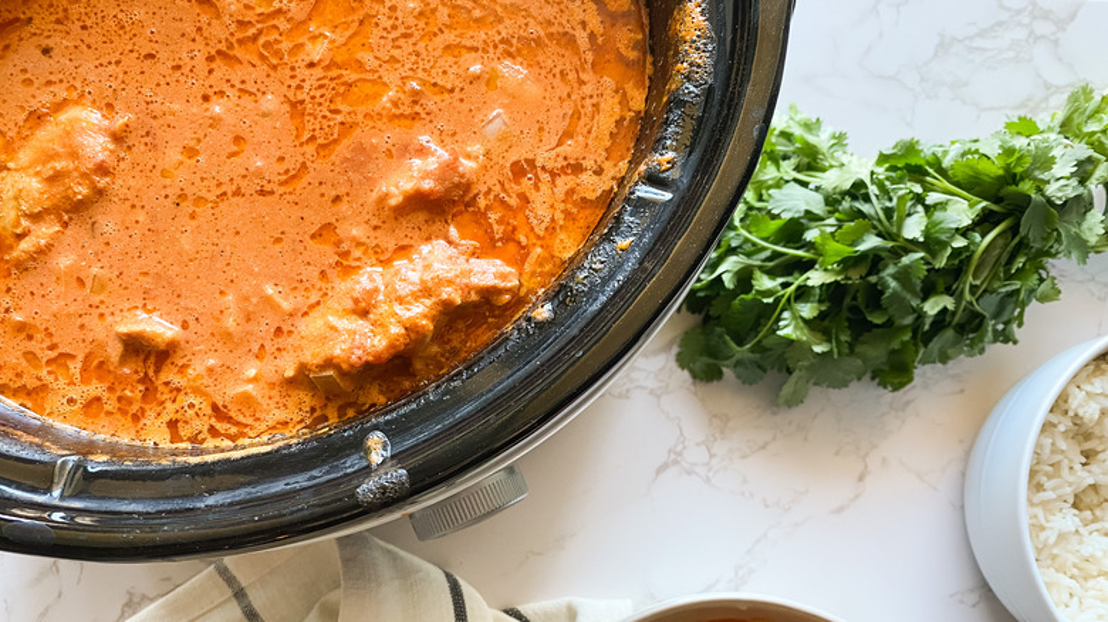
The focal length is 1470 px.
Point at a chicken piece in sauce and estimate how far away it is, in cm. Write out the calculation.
Pixel: (399, 306)
Edge pixels: (294, 371), (502, 263)
Size in pixels = sqrt((502 - 294)**2 + (371 - 263)**2) = 234 px
Real size ~ 8.2 cm
Depth = focal length * real size / size in pixels = 1470 * 8.2 / 234 = 51.5 cm
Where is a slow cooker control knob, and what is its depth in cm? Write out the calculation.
Pixel: (470, 504)
Edge pixels: (415, 530), (523, 480)
Size in pixels = sqrt((523 - 415)**2 + (530 - 480)**2) = 119 px
Real size ~ 4.6 cm
Depth = focal length * real size / size in pixels = 1470 * 4.6 / 119 = 56.8 cm
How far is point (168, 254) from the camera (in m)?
0.530
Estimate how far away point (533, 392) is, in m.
0.482
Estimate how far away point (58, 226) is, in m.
0.529
